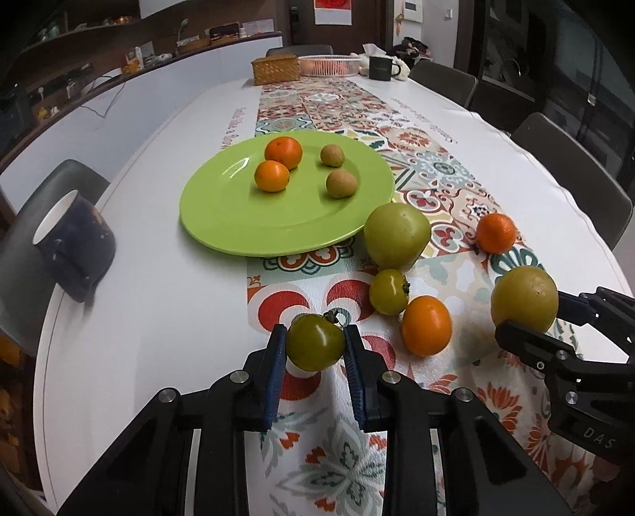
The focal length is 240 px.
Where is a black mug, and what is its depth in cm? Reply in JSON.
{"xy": [380, 67], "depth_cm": 60.4}
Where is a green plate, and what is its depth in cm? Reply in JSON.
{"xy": [228, 214], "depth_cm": 21.5}
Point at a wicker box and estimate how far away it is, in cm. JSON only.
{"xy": [274, 68], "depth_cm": 59.8}
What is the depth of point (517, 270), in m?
0.111
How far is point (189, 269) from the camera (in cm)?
18.8
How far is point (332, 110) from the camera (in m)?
0.397
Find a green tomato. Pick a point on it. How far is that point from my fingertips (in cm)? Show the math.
Where the fingertips would meet: pixel (314, 333), depth ≈ 13.1 cm
Green tomato: pixel (389, 291), depth ≈ 14.1 cm
Forward = object depth − fingertip depth = 14.1 − 13.1 = 1.0 cm
Right of the fingertips ≈ 4.5 cm
Down from the fingertips ≈ -2.2 cm
Total distance = √(forward² + right² + down²) = √(1.0² + 4.5² + (-2.2)²) = 5.1 cm
